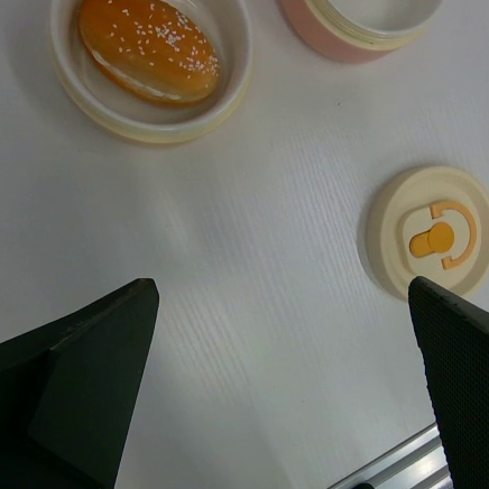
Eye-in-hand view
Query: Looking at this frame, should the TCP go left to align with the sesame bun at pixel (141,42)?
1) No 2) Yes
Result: 2) Yes
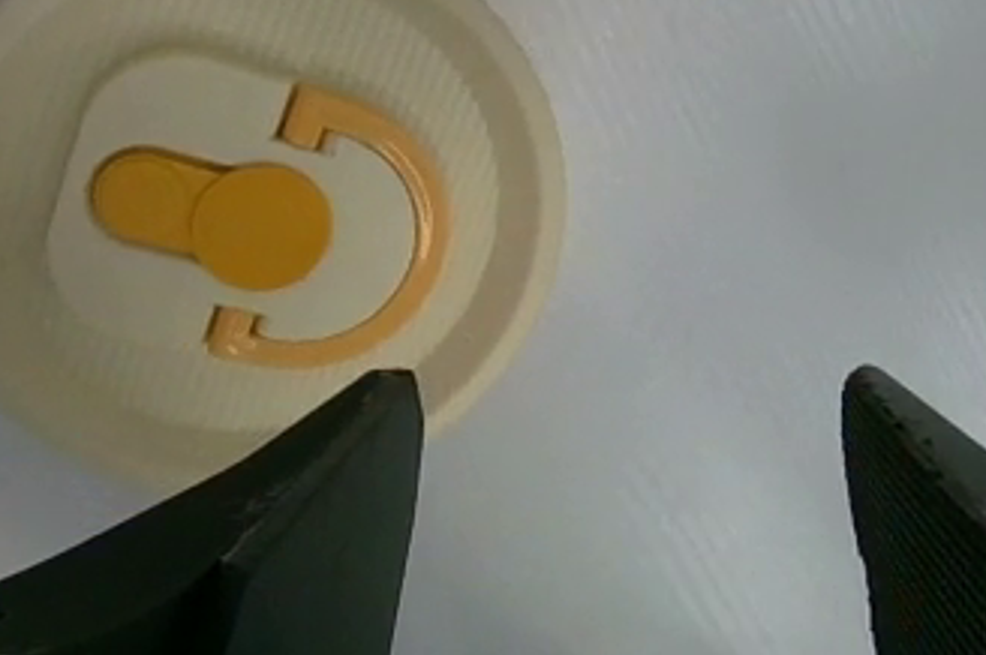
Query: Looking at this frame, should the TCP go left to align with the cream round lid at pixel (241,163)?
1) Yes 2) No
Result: 1) Yes
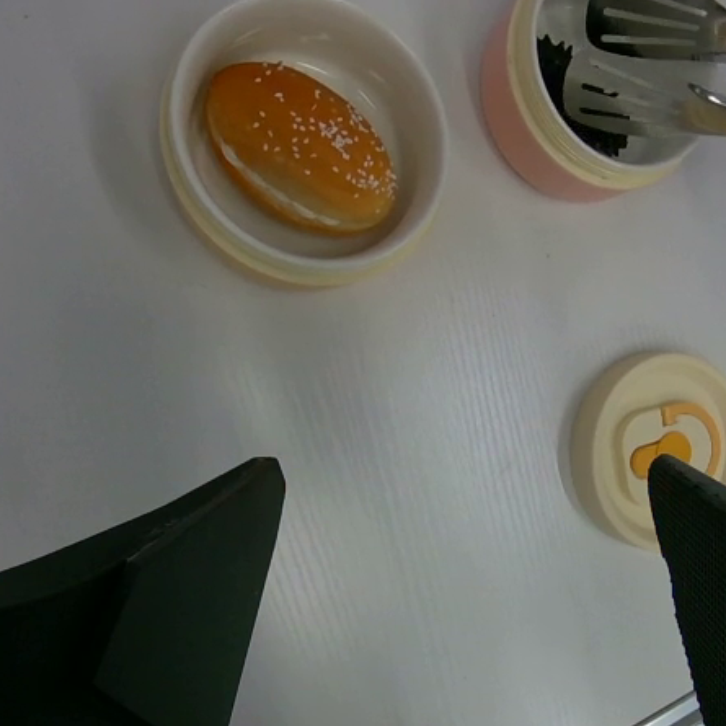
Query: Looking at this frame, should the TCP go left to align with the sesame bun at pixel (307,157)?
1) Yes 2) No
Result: 1) Yes
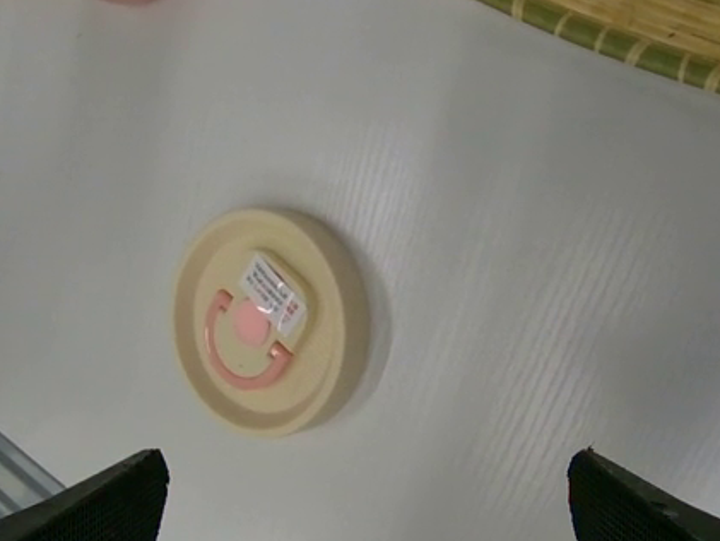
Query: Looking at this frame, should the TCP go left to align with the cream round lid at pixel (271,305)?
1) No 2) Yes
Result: 2) Yes
